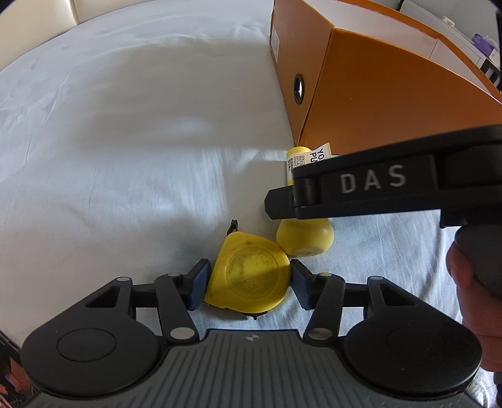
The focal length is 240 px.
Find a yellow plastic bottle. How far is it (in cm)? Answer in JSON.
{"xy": [298, 237], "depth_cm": 14.7}
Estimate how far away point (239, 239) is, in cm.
14.2
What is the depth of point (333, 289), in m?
0.089
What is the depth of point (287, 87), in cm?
21.3
